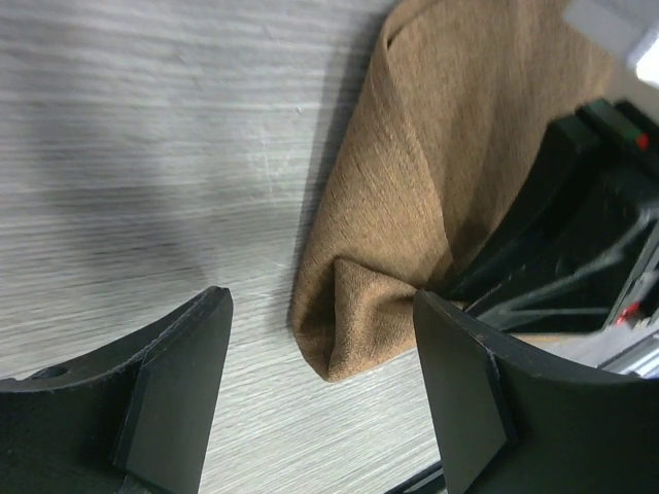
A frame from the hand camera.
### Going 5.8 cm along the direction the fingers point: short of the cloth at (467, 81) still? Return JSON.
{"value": true}

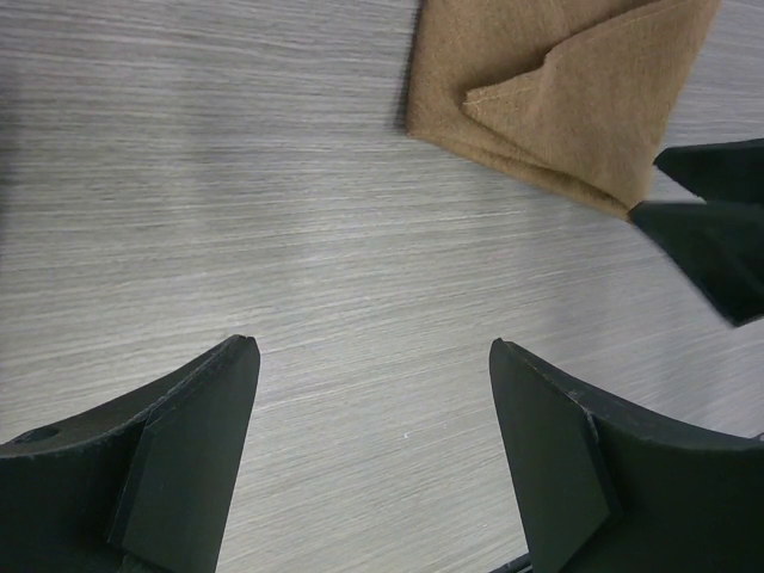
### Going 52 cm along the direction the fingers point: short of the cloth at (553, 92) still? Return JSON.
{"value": false}

